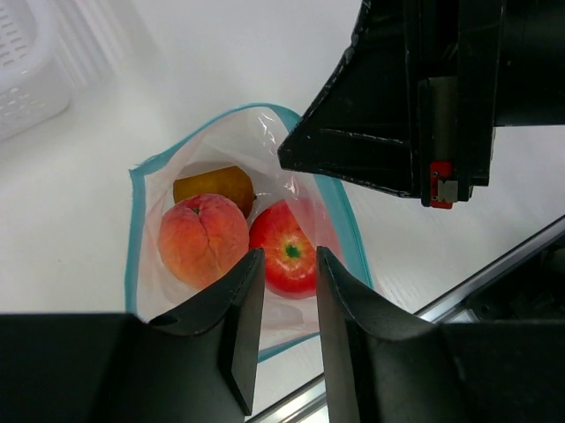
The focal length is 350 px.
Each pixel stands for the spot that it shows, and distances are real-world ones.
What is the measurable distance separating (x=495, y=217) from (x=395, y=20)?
29.5 centimetres

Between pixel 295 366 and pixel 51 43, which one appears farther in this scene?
pixel 295 366

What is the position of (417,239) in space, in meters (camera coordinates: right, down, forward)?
(0.126, 0.026, 0.333)

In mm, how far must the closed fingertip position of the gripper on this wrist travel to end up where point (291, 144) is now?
60

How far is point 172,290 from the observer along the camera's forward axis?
0.26 metres

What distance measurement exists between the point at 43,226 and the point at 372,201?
0.994ft

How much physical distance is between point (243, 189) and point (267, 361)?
152 mm

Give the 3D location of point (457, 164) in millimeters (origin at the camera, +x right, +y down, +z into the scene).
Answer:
(58, -16, 115)

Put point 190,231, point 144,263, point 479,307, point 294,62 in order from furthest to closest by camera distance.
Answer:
1. point 294,62
2. point 479,307
3. point 144,263
4. point 190,231

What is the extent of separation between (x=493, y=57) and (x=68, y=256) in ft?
1.10

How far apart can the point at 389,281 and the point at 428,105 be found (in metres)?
0.24

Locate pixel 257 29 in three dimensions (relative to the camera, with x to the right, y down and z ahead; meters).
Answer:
(-0.031, -0.193, 0.361)

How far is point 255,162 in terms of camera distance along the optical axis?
0.30 m

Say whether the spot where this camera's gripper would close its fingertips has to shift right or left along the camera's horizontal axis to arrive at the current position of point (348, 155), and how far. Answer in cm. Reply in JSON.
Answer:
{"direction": "right", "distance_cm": 2.8}

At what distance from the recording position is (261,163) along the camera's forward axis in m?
0.30

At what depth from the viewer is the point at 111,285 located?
0.30 meters

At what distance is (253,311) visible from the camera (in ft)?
0.34

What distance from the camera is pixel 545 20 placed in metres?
0.10

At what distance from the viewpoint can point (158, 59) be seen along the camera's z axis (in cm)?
34.5

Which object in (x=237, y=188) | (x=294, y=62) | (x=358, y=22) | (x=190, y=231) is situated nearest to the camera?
(x=358, y=22)

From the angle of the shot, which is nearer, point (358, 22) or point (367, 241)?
point (358, 22)

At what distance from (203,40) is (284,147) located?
24.0 centimetres

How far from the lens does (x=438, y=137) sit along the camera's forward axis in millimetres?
117

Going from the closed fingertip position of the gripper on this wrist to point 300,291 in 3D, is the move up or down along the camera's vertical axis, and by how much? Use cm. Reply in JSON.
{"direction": "down", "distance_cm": 3.9}

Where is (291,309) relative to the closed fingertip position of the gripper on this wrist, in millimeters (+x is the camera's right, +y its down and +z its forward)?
(3, 66, 152)

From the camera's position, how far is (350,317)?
7.5 centimetres

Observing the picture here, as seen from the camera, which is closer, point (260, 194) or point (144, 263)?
point (144, 263)
